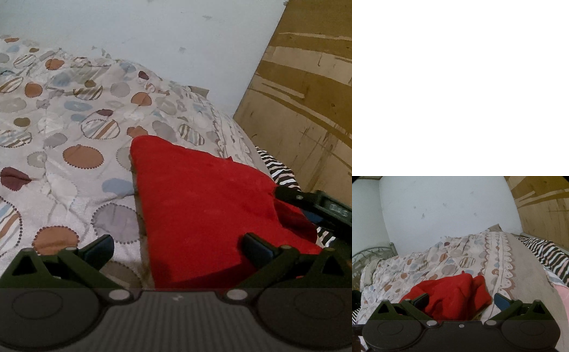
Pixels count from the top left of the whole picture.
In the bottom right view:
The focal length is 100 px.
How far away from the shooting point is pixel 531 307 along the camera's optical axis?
6.7 centimetres

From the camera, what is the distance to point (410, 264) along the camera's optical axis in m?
0.657

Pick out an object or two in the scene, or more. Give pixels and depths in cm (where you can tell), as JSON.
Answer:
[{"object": "zebra-striped cloth", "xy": [548, 254]}, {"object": "white wall", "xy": [446, 209], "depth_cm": 131.3}, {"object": "pink cloth", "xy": [563, 295]}]

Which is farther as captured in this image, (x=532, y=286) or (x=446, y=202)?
(x=446, y=202)

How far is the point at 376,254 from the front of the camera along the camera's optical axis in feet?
4.393

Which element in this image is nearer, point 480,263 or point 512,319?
point 512,319

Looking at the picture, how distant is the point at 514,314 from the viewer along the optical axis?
0.224 ft

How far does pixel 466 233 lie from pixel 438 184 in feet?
3.158

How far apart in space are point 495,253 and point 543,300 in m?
0.317

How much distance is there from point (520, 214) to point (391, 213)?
2.298 metres

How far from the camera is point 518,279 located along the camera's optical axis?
0.245 metres

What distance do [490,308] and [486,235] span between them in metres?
0.562

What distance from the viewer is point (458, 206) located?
1263mm

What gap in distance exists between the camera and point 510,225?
4.008 feet

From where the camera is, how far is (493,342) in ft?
0.128

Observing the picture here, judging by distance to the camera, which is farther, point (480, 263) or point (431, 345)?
point (480, 263)

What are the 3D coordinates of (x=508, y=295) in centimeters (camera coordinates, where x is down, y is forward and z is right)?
(6.0, 20.6, 10.5)

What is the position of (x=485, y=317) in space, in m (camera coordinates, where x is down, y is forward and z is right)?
(0.093, 0.174, 0.046)
